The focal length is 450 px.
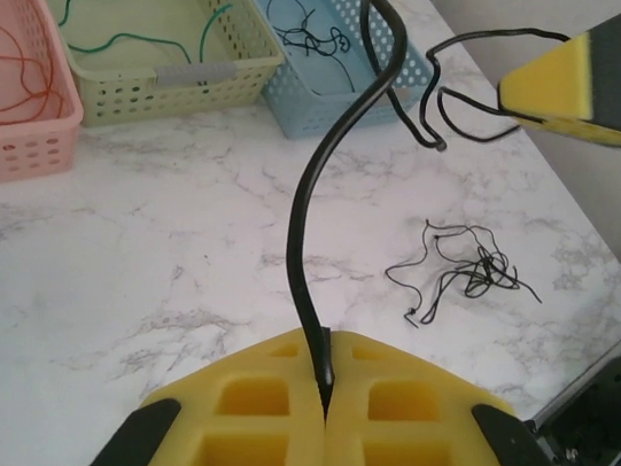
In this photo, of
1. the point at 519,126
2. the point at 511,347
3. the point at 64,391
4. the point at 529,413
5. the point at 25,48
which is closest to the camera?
the point at 64,391

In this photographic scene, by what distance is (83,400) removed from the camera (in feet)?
1.087

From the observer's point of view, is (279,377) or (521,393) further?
(521,393)

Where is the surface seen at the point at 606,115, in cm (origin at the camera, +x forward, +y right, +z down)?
(17.3, 11.8, -4.7)

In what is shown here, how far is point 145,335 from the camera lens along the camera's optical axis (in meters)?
0.368

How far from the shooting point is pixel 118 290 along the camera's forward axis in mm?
376

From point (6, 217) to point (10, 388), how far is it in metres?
0.136

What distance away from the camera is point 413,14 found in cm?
79.7

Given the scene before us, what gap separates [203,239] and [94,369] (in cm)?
14.2

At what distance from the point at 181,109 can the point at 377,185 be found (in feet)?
0.799

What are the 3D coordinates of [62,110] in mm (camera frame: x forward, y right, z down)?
(382, -212, -105)

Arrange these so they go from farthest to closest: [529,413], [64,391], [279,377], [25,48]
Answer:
1. [529,413]
2. [25,48]
3. [64,391]
4. [279,377]

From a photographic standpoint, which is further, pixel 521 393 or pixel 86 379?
pixel 521 393

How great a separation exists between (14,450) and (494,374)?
43.7 centimetres

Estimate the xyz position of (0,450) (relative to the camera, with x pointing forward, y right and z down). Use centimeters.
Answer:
(30.1, -20.3, 14.2)

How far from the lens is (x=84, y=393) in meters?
0.333

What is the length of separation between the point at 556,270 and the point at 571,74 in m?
0.514

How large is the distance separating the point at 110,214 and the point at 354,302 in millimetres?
247

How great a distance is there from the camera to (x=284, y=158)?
0.512 meters

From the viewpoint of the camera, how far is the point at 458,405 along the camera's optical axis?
6.5 centimetres

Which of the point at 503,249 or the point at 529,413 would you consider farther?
the point at 503,249

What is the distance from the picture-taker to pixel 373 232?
0.514 m

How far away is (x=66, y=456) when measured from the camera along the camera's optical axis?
31.3 centimetres
